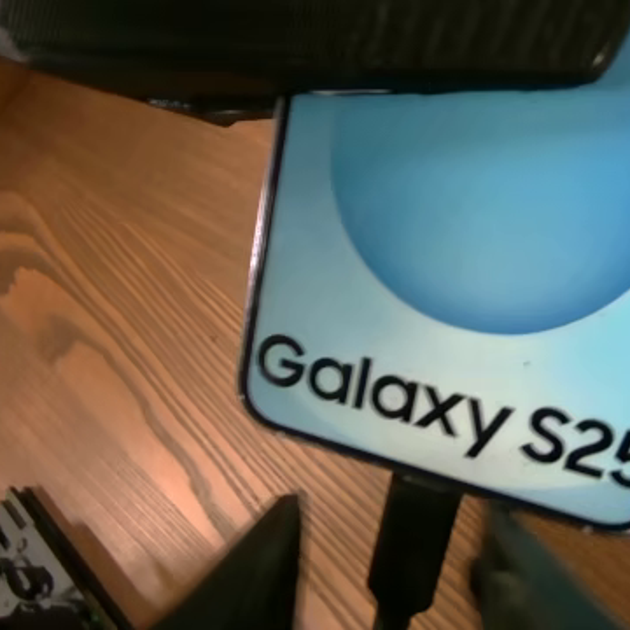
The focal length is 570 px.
Is the gripper lined up with the phone at (511, 233) to within 2 centimetres? -> nope
From this vantage point, how far off is the phone at (511, 233)? -> 8 centimetres
